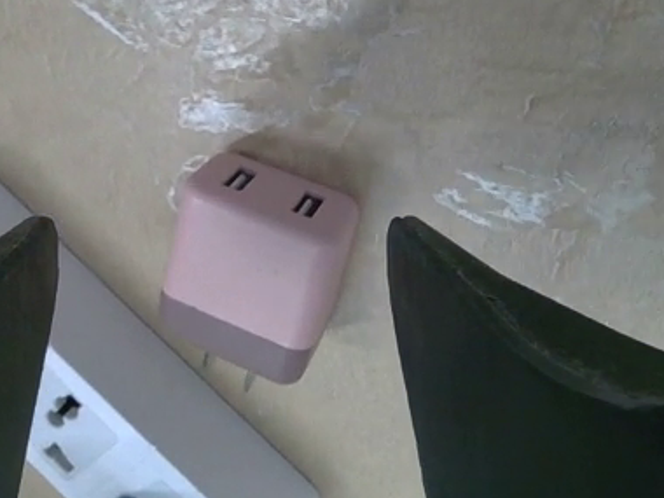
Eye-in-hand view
If the plug seen at (x=264, y=226) slides left in the image, does the sideways gap between it and the white power strip seen at (x=142, y=435) get smaller?
a. no
b. yes
b. yes
Which way, left or right, would the plug seen at (x=264, y=226) travel in the picture if someone kicked it straight away from the white power strip seen at (x=142, y=435)?
a. left
b. right
b. right
